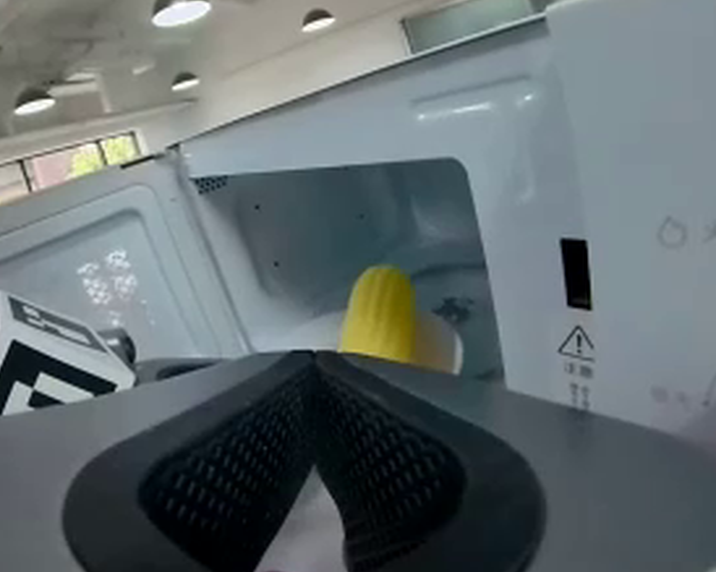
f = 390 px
depth from camera for the corn at pixel x=377, y=317
Give it in cm.
=> 26.6
Check whether the distance from the camera to pixel x=137, y=210 is below 14 cm.
=> No
How much farther away does pixel x=529, y=50 sit than pixel x=649, y=116 (cm)?
=> 2.4
Range to pixel x=356, y=450 (cm)?
=> 10.4
Give me the difference in range between pixel x=262, y=24 and pixel x=45, y=400, the first being farther. Give it in cm.
=> 449.1
Compute the depth of pixel x=79, y=244 in camera coordinates. Give it in cm.
=> 27.9
